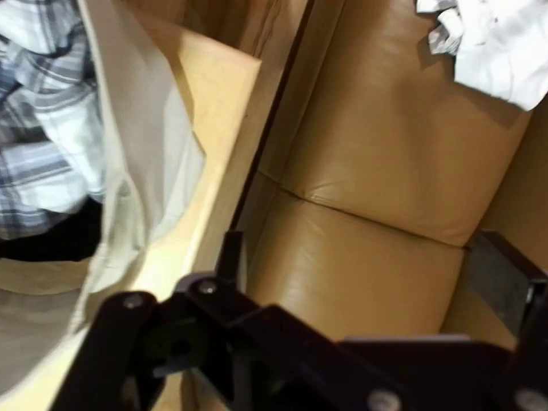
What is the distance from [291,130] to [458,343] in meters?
0.909

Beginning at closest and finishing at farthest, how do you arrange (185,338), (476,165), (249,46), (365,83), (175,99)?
(185,338), (175,99), (365,83), (476,165), (249,46)

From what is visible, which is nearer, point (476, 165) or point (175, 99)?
point (175, 99)

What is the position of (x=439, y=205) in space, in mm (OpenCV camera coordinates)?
(370, 1, 929)

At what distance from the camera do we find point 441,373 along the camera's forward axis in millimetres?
85

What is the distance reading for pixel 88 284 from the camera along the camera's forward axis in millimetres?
338

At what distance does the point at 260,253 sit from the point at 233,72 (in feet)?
1.347

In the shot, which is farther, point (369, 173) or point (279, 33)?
point (279, 33)

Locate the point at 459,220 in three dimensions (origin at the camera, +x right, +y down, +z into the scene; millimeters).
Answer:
(434, 35, 969)

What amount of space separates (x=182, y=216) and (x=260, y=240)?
261 mm

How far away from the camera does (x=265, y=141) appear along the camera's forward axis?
1.229m

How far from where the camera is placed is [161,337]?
110 millimetres

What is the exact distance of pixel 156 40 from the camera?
0.676 meters

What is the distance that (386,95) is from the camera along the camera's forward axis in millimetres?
813

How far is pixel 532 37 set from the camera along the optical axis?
79.2 centimetres

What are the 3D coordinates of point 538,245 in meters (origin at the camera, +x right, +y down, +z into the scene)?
(0.593, 0.089, 0.926)

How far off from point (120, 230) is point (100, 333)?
0.272 m

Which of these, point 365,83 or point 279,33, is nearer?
point 365,83

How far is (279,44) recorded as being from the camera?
1190 millimetres

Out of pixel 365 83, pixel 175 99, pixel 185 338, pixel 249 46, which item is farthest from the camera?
pixel 249 46

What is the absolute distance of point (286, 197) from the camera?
90.5cm

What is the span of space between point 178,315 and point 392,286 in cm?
90.0

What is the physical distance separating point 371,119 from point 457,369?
0.776m
